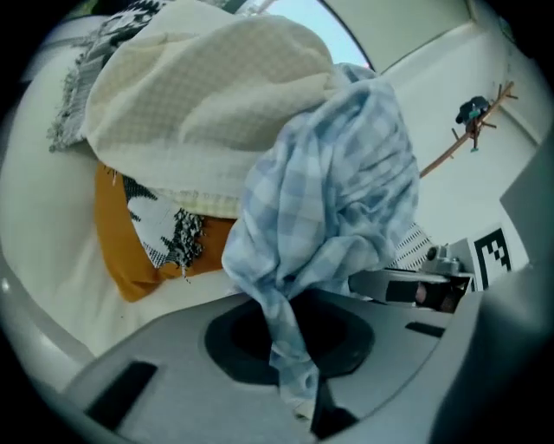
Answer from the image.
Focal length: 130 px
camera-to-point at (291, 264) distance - 11.7 cm
